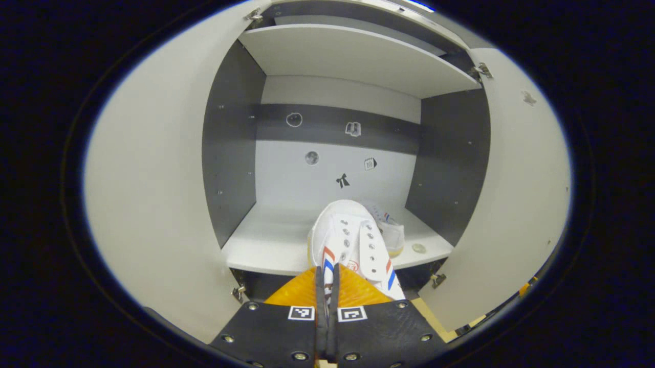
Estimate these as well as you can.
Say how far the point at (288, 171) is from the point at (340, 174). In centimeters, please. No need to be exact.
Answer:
About 18 cm.
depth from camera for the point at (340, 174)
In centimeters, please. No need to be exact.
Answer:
Its depth is about 57 cm.
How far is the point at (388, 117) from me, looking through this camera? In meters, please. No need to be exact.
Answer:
Approximately 0.51 m.
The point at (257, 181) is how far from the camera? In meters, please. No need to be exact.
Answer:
Somewhere near 0.55 m.
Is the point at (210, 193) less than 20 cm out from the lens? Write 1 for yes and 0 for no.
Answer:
0
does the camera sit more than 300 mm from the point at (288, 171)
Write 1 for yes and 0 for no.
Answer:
1
